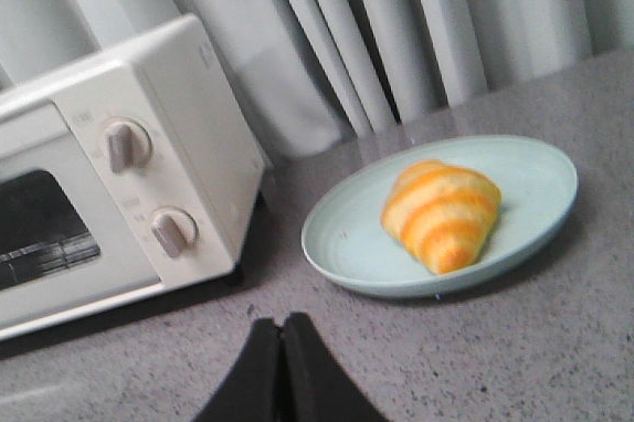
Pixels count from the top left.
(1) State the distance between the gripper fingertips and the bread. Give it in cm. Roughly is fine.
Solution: 26
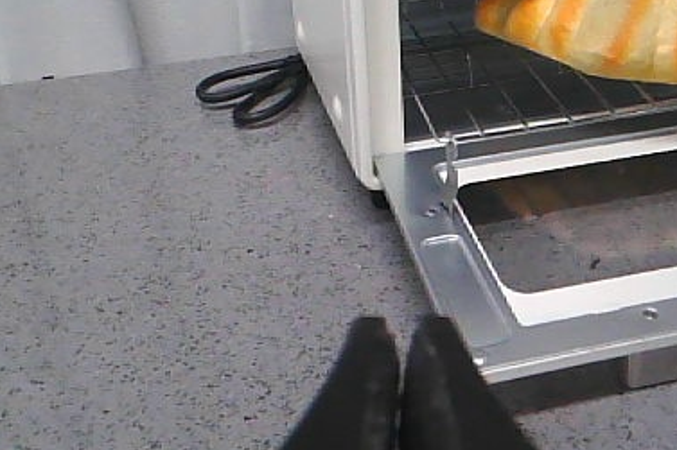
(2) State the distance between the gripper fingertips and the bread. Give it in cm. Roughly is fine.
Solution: 35
